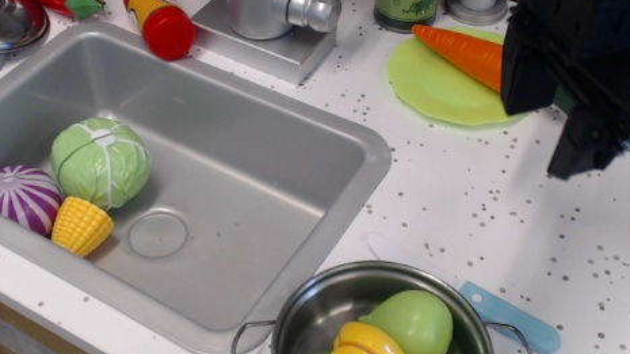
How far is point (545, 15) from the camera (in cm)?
38.4
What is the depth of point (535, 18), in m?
0.400
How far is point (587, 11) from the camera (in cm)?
34.7
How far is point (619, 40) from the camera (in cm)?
36.0
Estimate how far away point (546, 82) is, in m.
0.427
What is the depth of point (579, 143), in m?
0.370
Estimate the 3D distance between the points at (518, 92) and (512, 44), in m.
0.030
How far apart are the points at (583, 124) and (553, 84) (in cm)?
7.2
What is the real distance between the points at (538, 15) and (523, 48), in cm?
2.0
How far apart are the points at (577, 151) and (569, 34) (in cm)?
5.3
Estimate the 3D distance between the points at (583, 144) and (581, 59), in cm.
3.8
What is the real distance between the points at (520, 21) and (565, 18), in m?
0.042
